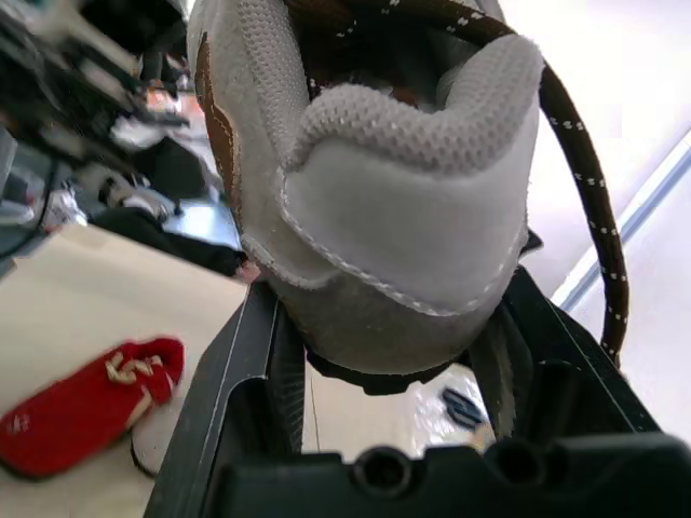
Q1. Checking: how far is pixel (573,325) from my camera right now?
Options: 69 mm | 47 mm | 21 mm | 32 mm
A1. 69 mm

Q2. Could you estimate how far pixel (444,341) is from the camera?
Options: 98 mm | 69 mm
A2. 69 mm

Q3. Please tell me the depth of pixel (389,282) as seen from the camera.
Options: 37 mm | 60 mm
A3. 60 mm

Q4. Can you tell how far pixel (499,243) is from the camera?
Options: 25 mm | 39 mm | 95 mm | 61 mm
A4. 61 mm

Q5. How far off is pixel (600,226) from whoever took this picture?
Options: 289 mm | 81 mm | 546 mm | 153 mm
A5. 81 mm

